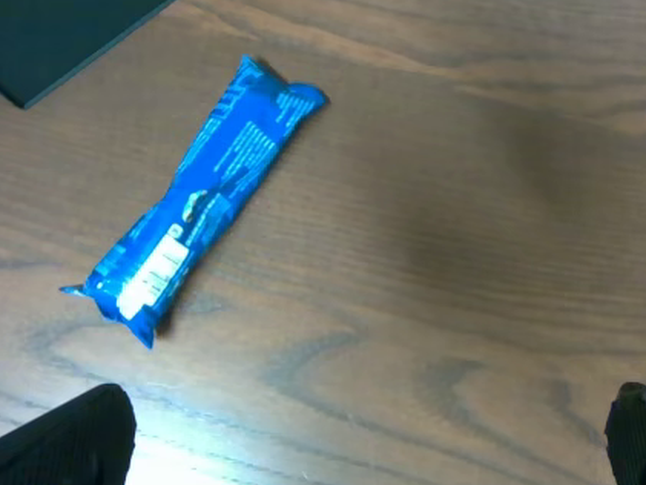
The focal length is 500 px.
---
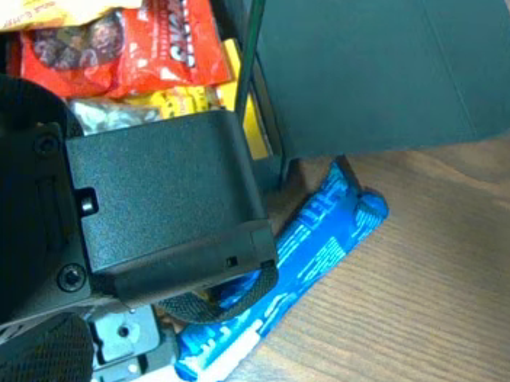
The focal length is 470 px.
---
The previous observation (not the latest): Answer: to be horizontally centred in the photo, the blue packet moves right.
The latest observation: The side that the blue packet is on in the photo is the right.
